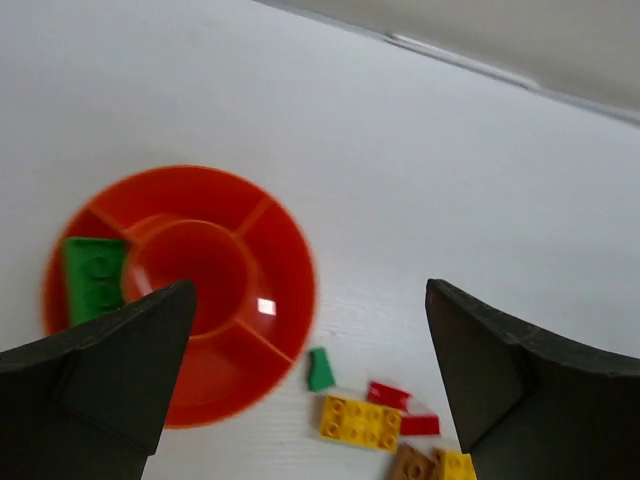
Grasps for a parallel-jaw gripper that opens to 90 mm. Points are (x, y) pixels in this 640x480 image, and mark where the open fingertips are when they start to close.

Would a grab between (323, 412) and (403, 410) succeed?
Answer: No

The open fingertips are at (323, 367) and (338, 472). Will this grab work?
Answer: Yes

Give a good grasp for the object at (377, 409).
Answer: [[356, 458], [373, 367]]

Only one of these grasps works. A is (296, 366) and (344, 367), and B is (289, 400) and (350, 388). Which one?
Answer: A

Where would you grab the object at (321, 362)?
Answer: [[293, 376], [342, 368]]

